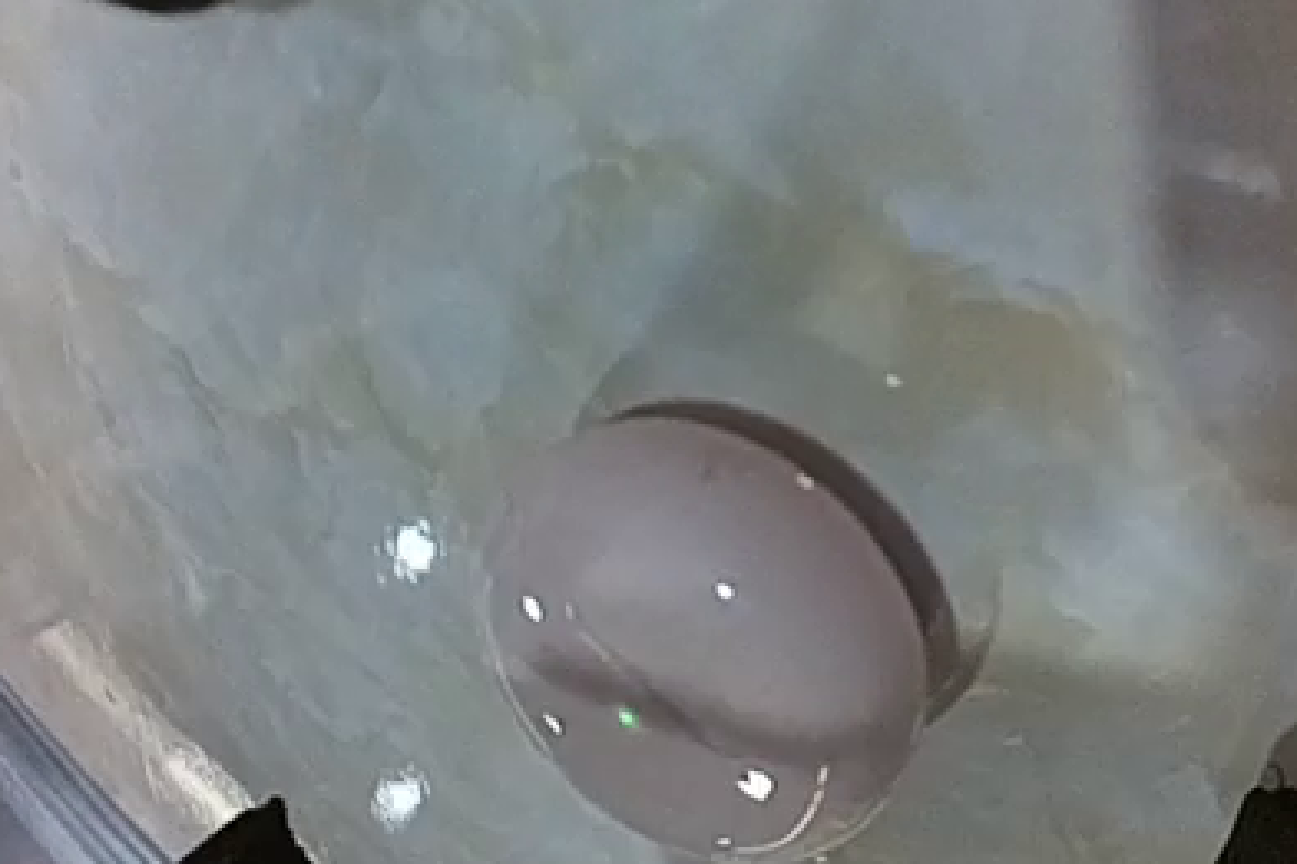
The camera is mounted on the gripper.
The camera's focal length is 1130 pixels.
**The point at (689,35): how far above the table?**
Relative to the table, the height of the point at (689,35) is 0.0 centimetres.

